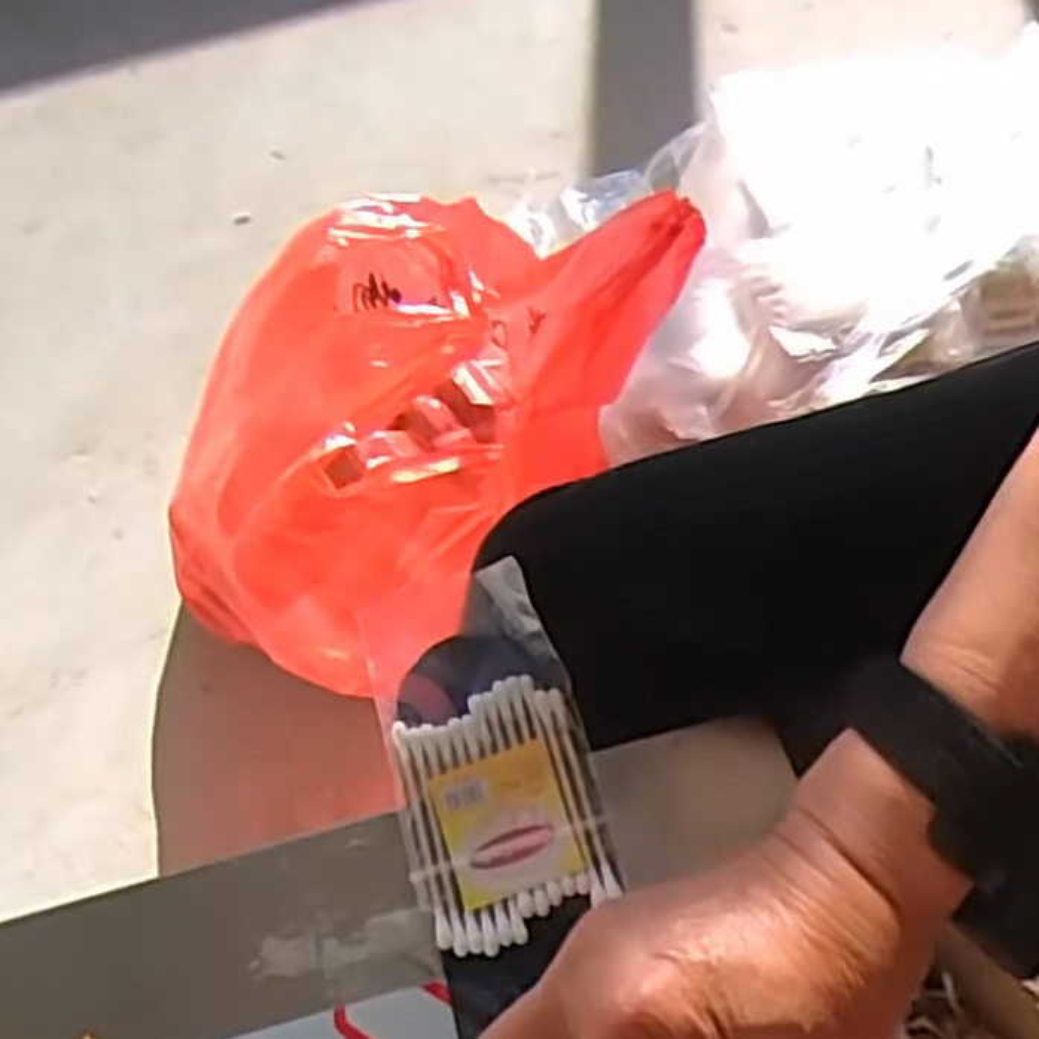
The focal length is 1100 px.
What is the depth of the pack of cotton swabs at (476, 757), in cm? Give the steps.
Edges: (432, 579), (524, 944)
Real span ≈ 12.4 cm
Span in pixels = √((524 - 432)² + (944 - 579)²) = 376 px
Depth = focal length · real span / span in pixels = 1100 · 12.4 / 376 = 36.3 cm
